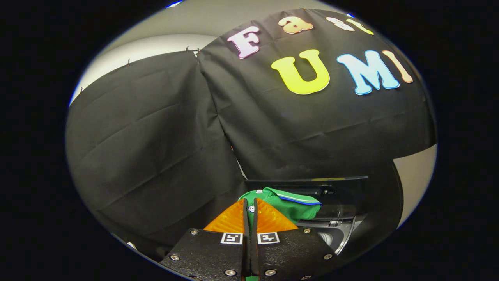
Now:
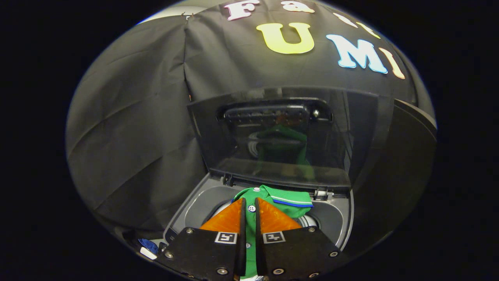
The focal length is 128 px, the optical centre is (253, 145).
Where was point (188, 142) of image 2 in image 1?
[237, 186]
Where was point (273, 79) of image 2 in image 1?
[302, 126]
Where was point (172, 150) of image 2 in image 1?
[224, 193]
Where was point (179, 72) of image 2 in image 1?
[217, 126]
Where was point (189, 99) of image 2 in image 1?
[232, 150]
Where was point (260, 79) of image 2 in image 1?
[290, 127]
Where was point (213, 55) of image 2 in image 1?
[242, 106]
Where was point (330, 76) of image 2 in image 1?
[351, 109]
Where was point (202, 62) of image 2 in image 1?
[235, 114]
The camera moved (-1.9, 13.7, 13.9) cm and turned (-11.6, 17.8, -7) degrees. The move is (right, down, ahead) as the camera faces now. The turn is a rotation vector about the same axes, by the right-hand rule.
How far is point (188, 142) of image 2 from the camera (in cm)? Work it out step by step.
Same point in image 1: (237, 186)
Lens distortion: too large to triangulate
Depth ≈ 67.7 cm
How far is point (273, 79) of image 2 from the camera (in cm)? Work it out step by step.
Same point in image 1: (302, 126)
Lens distortion: too large to triangulate
Depth ≈ 58.6 cm
